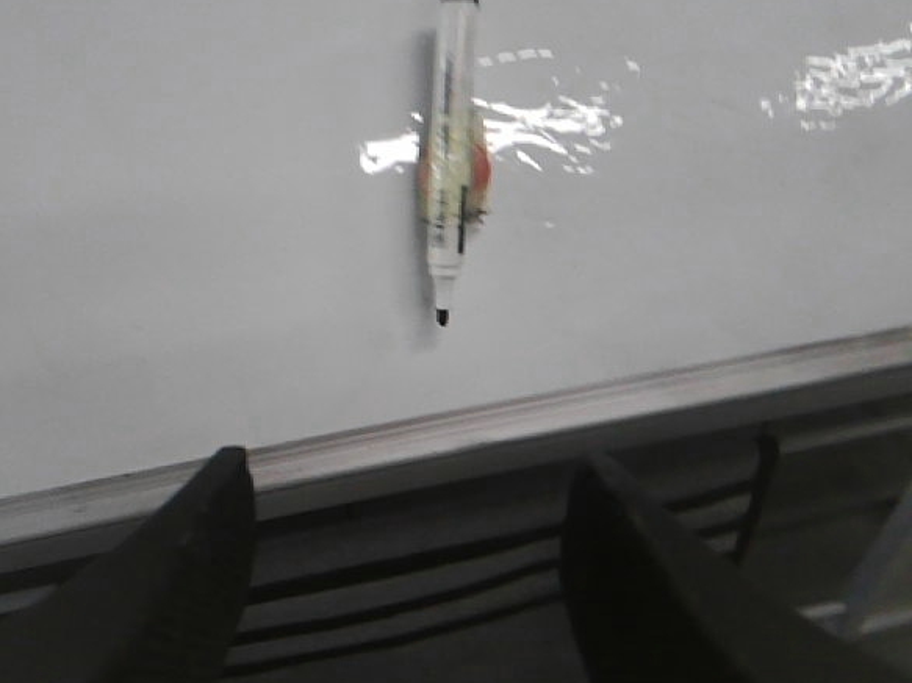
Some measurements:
### Advance the TCP 16 cm along its approach direction: would it remain short of the marker near [451, 127]?
Yes.

### how far left-right is the marker near [451, 127] relative to the hand
Tell me briefly.
Roughly 1.9 cm right for the marker near [451, 127].

